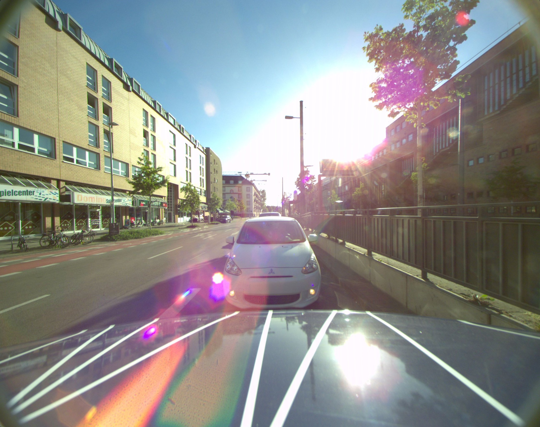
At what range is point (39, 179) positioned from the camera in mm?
14954

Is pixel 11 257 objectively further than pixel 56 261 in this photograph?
Yes

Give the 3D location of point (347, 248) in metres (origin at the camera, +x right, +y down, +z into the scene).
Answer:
(2.17, 0.93, 5.41)

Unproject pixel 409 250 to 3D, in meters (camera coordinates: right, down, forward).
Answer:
(1.99, 0.50, 2.72)

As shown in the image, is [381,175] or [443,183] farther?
[381,175]

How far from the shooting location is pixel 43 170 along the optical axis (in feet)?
47.6

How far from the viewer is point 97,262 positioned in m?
7.52

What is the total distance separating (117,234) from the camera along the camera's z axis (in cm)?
1420

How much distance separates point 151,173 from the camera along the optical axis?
17.9 metres

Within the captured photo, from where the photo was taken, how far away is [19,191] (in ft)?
41.7

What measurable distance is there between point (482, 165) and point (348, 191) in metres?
42.7

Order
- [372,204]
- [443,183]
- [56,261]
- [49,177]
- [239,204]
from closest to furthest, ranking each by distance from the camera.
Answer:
[56,261] → [49,177] → [443,183] → [372,204] → [239,204]

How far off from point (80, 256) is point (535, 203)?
37.7m

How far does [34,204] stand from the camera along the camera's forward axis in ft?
48.3

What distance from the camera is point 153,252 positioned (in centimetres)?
931

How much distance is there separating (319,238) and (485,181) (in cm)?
2447

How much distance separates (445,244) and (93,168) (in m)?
26.2

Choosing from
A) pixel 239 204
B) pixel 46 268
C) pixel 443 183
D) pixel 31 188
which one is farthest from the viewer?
pixel 239 204

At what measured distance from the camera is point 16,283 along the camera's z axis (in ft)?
17.4

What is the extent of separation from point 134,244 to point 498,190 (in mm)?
34006

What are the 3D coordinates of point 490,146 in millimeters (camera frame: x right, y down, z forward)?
(26974, -8486, 23266)

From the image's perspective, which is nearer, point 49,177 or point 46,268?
point 46,268

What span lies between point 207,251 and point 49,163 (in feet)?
54.5
